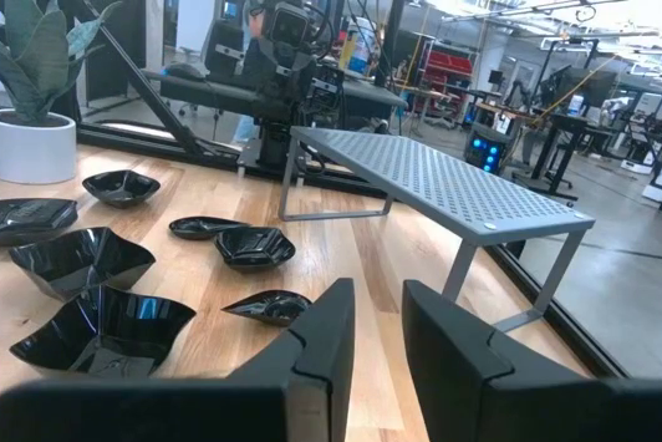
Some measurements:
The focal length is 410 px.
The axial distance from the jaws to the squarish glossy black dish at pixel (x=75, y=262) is 22.9 centimetres.
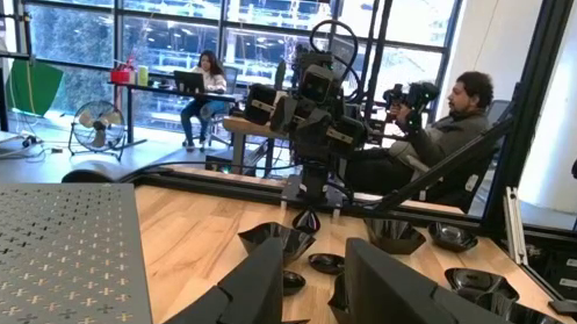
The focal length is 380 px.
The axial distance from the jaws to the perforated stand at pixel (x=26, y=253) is 9.7 centimetres.
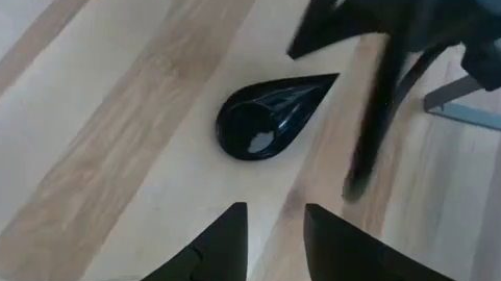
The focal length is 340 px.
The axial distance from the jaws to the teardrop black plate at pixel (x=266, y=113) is 12.3 centimetres.
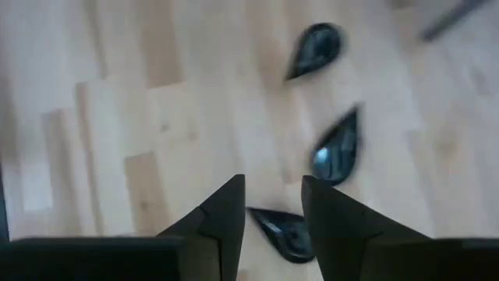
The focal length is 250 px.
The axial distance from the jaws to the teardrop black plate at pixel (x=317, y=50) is 21.1 centimetres.
